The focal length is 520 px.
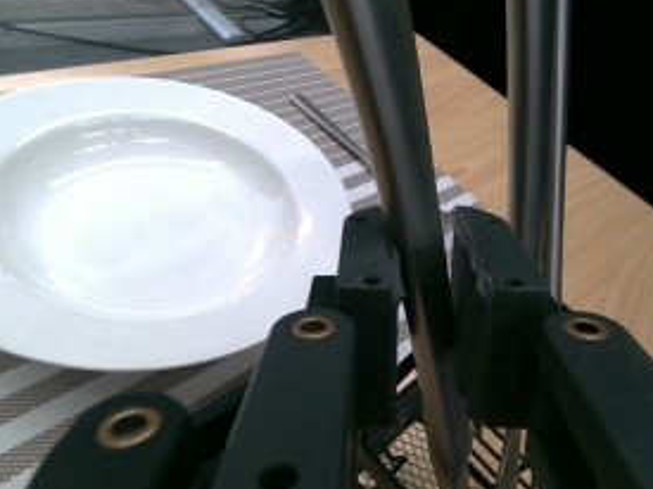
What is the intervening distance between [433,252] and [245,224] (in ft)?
0.748

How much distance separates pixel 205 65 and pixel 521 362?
16.45 inches

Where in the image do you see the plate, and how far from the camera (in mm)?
(122,198), 306 mm

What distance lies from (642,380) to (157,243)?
0.265 meters

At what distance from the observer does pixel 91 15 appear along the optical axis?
5.372ft

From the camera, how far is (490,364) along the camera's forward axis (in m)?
0.080

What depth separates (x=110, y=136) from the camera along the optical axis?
1.059ft

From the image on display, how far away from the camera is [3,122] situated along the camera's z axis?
0.960 feet

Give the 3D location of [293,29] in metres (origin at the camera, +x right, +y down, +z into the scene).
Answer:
(-0.112, -0.770, 1.883)

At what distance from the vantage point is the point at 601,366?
62 millimetres

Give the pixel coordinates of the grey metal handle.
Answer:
(395,117)

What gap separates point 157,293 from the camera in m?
0.268

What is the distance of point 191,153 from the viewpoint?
33.7 cm

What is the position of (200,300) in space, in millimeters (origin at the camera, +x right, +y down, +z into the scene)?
(-63, 29, 269)

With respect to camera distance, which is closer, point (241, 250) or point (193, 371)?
point (193, 371)

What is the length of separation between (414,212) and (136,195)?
25.2 cm

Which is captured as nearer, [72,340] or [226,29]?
[72,340]

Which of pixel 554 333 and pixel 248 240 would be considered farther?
pixel 248 240

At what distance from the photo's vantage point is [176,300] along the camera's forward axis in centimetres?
26.7
